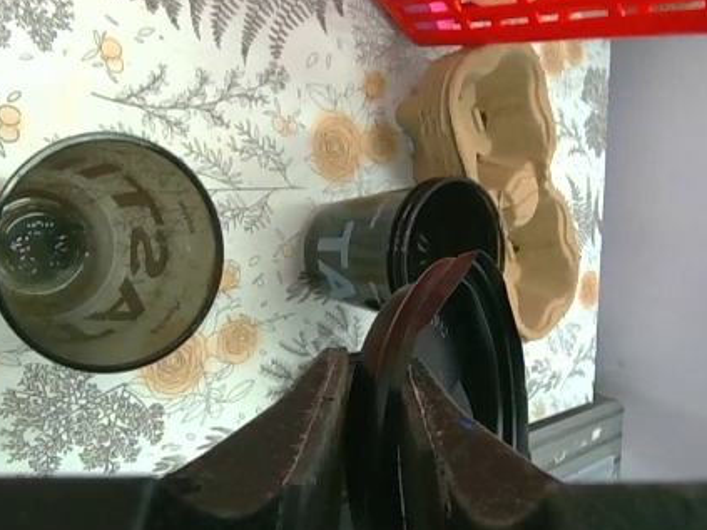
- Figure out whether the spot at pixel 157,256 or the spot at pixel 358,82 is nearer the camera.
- That would be the spot at pixel 157,256.
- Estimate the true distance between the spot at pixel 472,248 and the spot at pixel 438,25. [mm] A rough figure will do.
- Somewhere around 155 millimetres.
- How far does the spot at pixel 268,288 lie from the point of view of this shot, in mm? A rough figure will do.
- Looks like 405 millimetres.
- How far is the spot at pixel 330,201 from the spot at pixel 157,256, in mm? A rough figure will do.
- 155 millimetres or so.
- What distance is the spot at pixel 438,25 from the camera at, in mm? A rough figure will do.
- Roughly 434 millimetres.
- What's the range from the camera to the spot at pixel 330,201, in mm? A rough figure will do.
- It's roughly 434 millimetres from the lens.
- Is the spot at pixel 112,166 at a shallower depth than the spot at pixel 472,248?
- yes
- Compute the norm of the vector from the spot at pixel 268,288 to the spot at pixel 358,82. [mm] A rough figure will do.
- Roughly 153 millimetres in a straight line.
